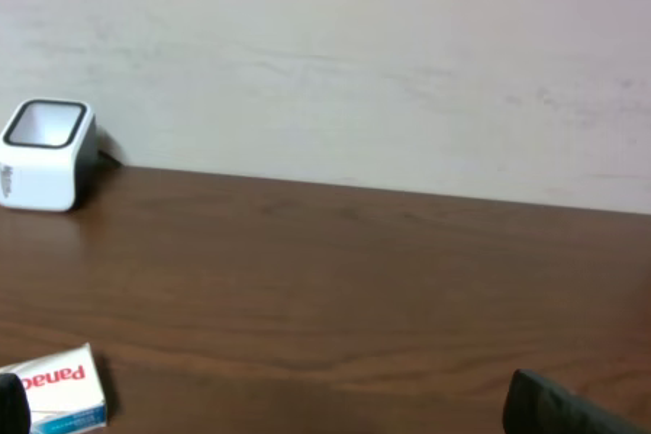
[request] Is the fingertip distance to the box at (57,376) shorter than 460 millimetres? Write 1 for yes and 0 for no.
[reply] 1
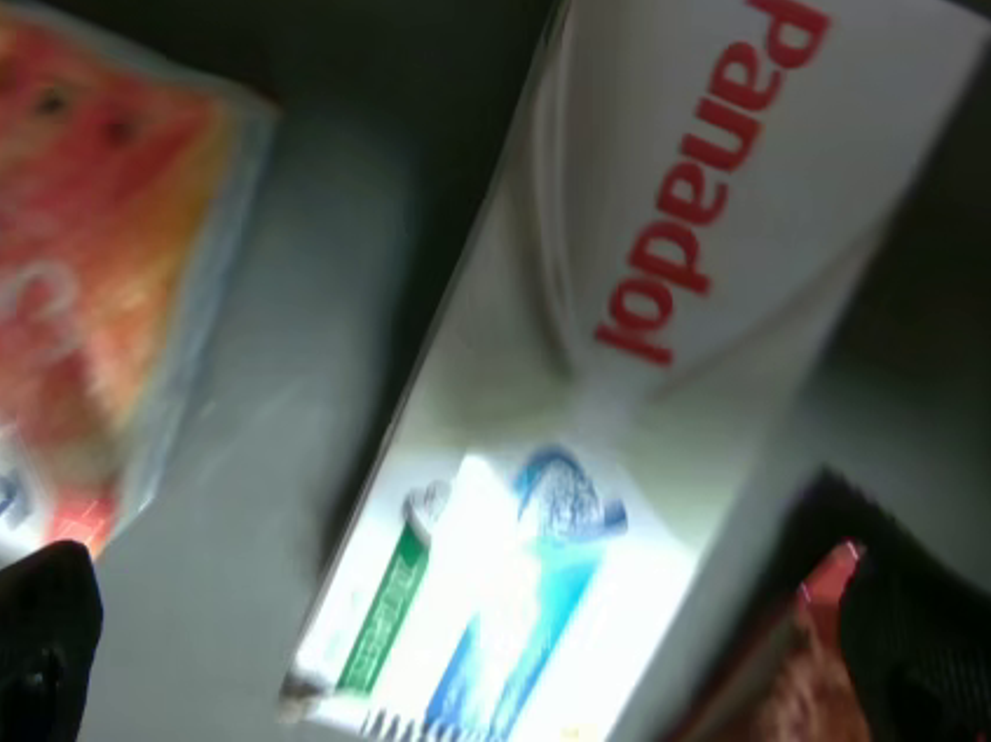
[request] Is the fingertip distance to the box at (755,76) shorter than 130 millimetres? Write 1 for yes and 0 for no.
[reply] 1
